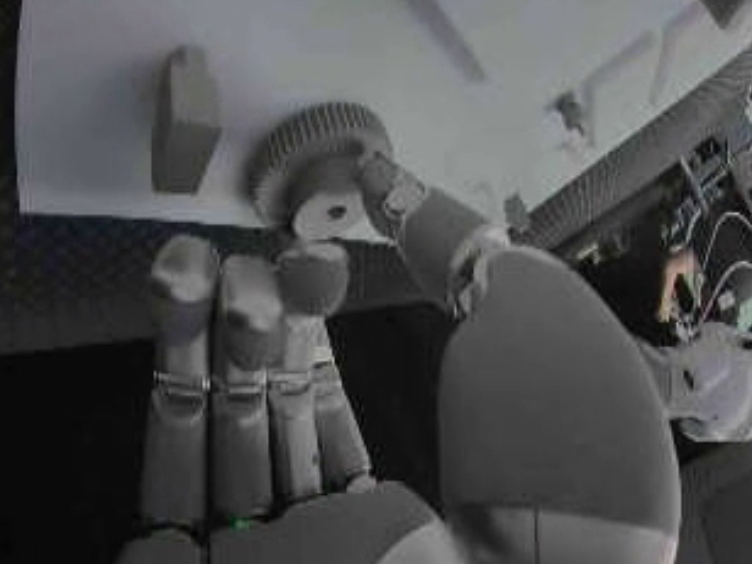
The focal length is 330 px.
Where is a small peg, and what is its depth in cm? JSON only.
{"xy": [181, 113], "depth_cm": 5.9}
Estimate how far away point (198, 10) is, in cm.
6.4
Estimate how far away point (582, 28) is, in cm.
11.1
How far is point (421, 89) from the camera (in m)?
0.122
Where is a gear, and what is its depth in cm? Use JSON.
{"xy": [308, 164], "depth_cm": 11.5}
